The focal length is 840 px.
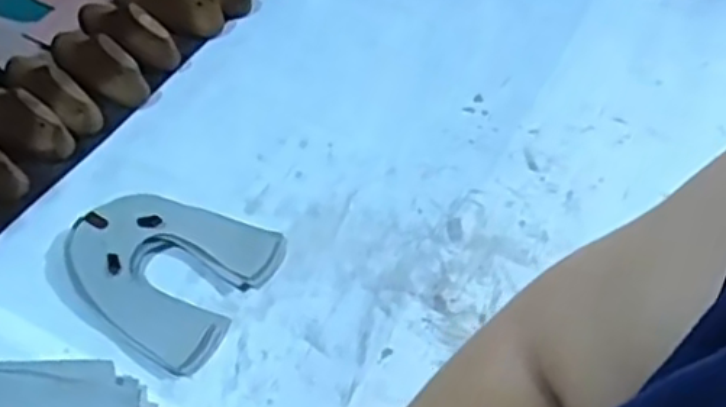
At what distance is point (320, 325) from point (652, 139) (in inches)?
16.91

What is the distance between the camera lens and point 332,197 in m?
0.840

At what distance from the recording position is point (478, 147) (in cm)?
89.6

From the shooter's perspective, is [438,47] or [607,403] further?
[438,47]

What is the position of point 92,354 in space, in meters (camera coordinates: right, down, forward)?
(-0.230, 0.128, 0.707)

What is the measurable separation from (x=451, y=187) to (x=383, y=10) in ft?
0.955

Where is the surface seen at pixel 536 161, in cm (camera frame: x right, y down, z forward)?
(18.0, -4.3, 88.2)

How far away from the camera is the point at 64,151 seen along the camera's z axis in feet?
2.750

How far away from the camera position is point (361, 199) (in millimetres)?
843

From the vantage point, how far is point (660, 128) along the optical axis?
92.8 centimetres

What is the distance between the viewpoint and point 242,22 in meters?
0.990

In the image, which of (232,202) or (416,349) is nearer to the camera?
(416,349)

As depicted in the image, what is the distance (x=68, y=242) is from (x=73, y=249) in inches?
0.41

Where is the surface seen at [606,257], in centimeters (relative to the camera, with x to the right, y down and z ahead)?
(12.3, 2.7, 42.6)

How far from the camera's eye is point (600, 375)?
0.417 meters

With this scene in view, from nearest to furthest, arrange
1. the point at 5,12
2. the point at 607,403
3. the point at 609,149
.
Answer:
the point at 607,403 → the point at 609,149 → the point at 5,12

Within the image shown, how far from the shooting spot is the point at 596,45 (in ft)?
3.305

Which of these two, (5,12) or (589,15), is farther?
(5,12)

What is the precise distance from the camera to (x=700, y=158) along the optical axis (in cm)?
90.3

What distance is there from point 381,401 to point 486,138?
1.098 ft

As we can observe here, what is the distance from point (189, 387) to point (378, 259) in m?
0.213

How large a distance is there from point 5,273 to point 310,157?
31.3 centimetres

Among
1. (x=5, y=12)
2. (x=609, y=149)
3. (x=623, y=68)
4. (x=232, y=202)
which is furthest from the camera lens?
(x=5, y=12)
